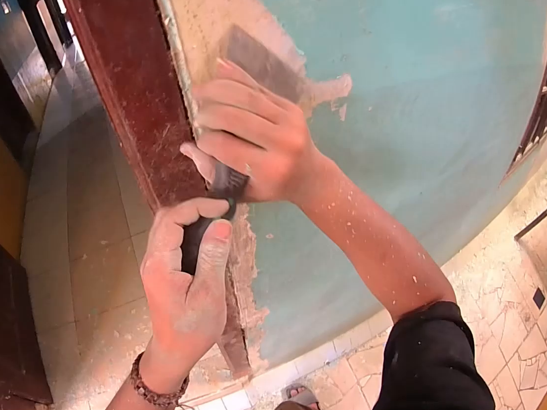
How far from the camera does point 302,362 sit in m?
1.242

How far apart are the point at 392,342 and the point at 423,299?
6.1 centimetres

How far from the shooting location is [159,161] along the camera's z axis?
25.5 centimetres

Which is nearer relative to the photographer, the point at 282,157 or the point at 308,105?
the point at 282,157

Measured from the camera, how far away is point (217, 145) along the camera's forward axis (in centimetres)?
21.3

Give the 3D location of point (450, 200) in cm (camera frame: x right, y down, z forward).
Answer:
(53.4, -1.9, 79.0)

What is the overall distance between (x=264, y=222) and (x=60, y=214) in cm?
177.3

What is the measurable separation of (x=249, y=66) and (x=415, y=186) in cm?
49.8

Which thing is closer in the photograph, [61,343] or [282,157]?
[282,157]

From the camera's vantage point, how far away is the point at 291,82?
26.4 centimetres

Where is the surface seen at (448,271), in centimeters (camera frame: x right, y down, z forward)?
(107.6, 36.3, 157.0)

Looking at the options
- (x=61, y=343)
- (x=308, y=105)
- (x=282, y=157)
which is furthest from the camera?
(x=61, y=343)

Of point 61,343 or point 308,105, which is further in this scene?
point 61,343

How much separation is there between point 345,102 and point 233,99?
0.173 metres

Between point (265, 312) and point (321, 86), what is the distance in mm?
490

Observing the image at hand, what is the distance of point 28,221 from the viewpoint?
5.293ft

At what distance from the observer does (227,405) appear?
43.86 inches

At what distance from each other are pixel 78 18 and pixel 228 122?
13.2 centimetres

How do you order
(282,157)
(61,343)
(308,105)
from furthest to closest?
1. (61,343)
2. (308,105)
3. (282,157)

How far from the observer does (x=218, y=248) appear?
0.693 feet

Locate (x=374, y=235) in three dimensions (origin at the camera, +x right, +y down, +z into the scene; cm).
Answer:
(10.1, 2.8, 28.5)

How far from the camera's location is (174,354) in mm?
198

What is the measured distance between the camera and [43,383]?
86.1 cm
